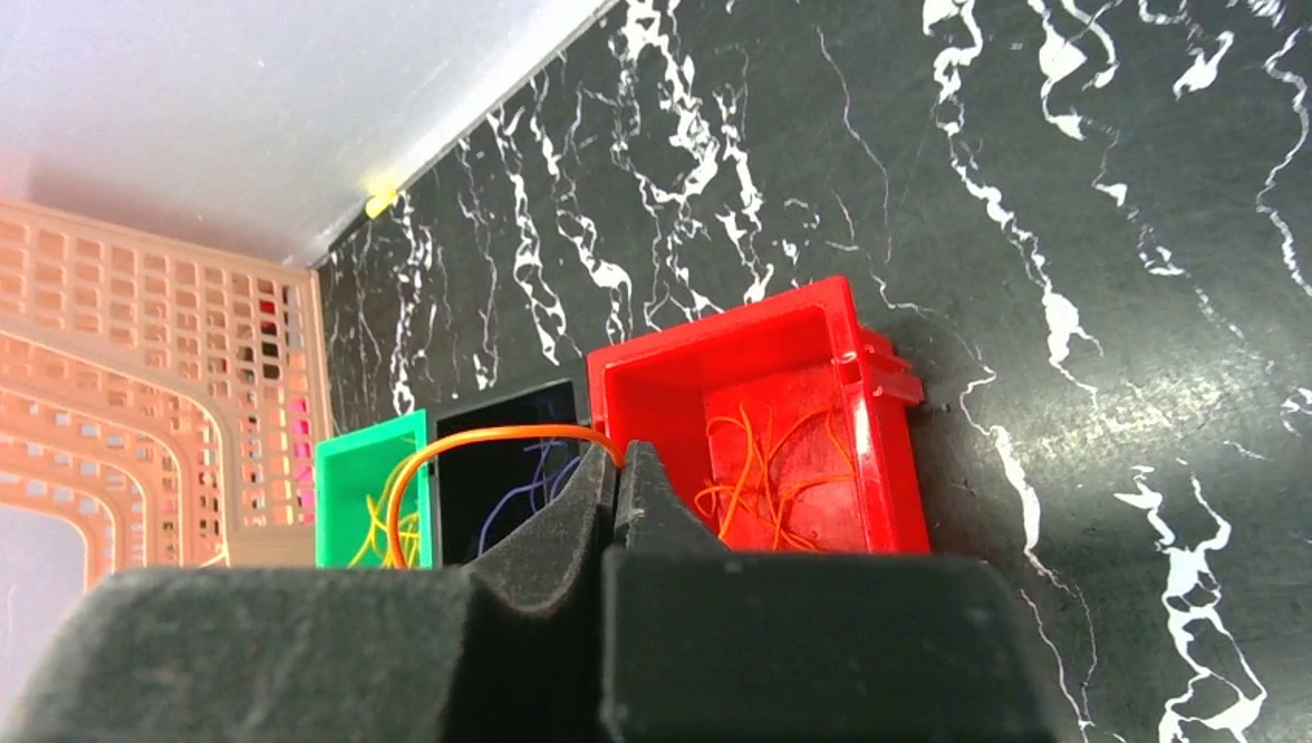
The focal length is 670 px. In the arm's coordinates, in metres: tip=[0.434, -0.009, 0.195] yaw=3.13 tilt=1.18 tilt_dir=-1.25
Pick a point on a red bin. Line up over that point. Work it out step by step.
Red bin: at (882, 449)
Where the gripper would land: (893, 478)
Gap right in the image ≈ 0.021 m
Gap up in the image ≈ 0.007 m
Image right, in the arm's axes = (cos(yaw), sin(yaw)) = (cos(3.13), sin(3.13)) = (-1.000, 0.012)
Image up, in the arm's axes = (-sin(yaw), cos(yaw)) = (-0.012, -1.000)
Move = gap right × image right + gap up × image up = 0.021 × (-1.000, 0.012) + 0.007 × (-0.012, -1.000) = (-0.021, -0.007) m
New position = tip + move = (0.434, -0.009) + (-0.021, -0.007) = (0.413, -0.016) m
Length of the move = √((-0.021)² + (-0.007)²) = 0.022 m
Lined up before moving (within 0.02 m)? 0.022 ≥ 0.02, so no
